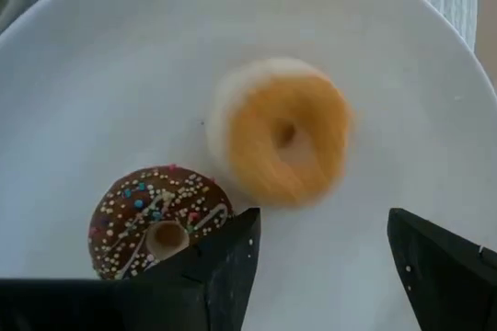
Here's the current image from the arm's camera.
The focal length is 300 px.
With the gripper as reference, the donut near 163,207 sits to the left.
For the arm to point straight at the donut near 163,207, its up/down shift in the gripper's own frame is 0.7 inches up.
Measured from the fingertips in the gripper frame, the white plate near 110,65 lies 2.5 inches to the left, 2.1 inches up and 0.2 inches back.
